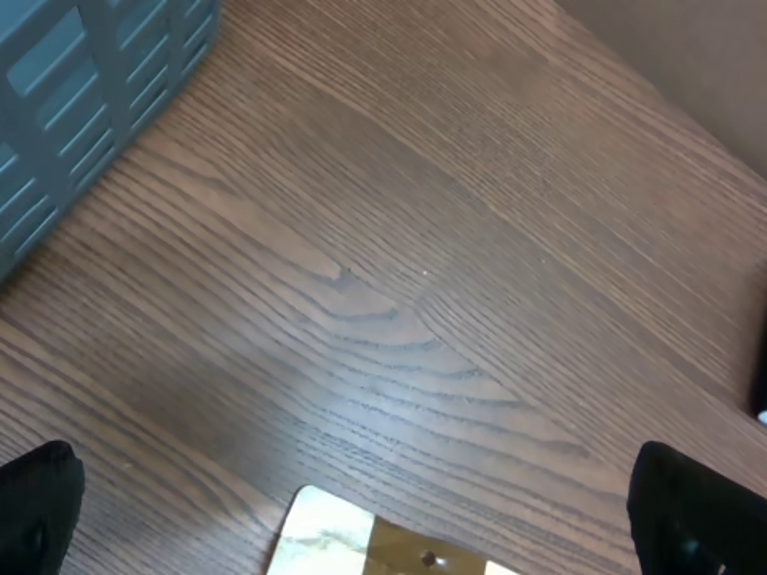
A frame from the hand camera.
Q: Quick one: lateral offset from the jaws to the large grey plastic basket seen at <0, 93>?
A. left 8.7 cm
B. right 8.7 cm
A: A
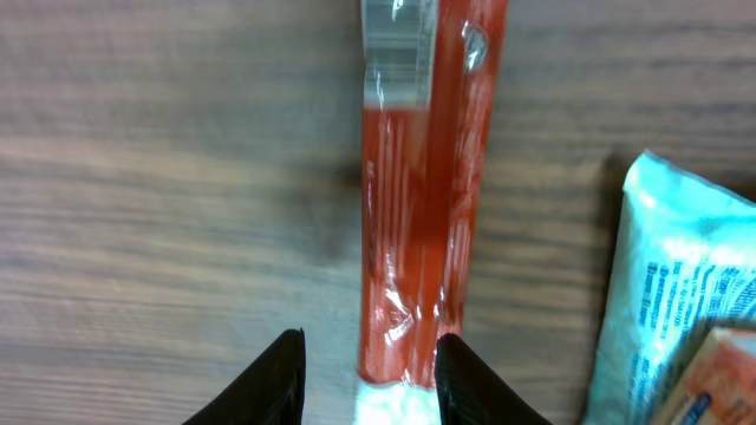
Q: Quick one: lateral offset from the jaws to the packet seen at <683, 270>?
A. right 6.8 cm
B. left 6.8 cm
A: A
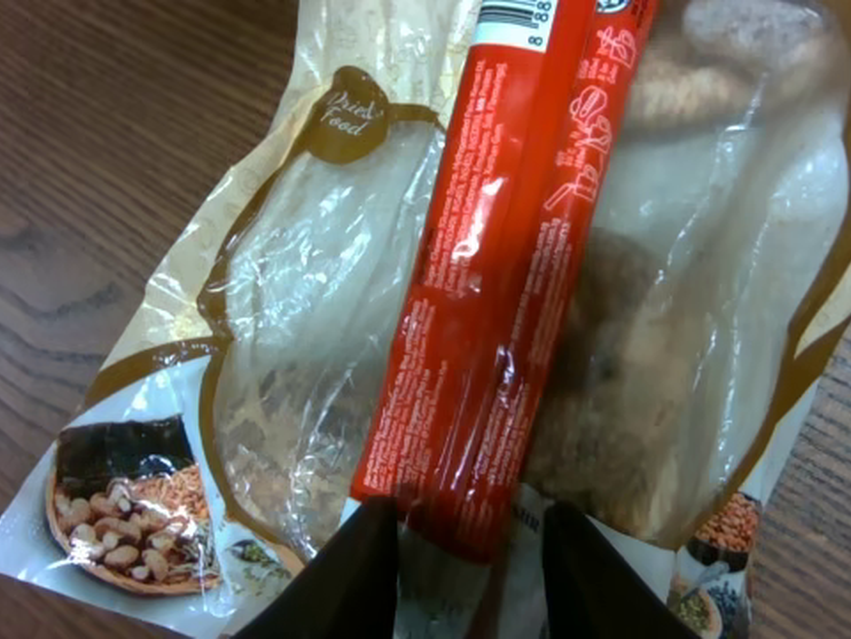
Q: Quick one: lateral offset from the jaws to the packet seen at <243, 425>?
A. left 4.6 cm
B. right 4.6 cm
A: A
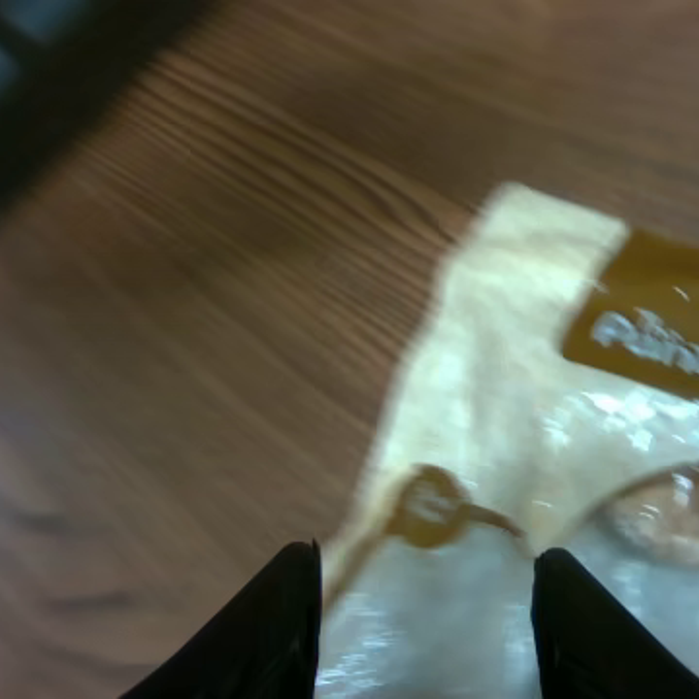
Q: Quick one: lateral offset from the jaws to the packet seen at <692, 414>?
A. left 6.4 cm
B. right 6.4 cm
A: B
